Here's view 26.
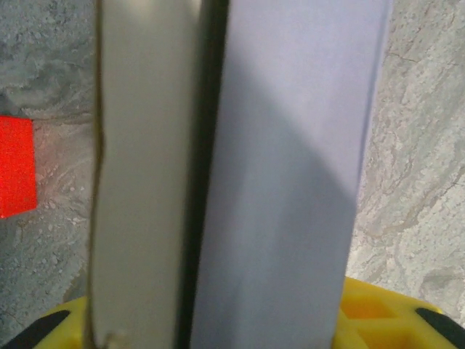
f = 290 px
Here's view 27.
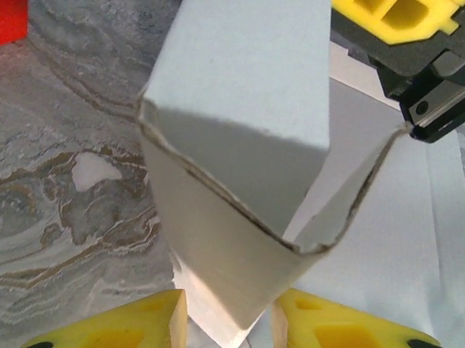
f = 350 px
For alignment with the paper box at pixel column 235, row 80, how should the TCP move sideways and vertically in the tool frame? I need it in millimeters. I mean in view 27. The move is 1 mm right and 62 mm up.
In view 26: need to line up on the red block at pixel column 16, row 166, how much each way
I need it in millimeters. The move is 138 mm left and 2 mm up.
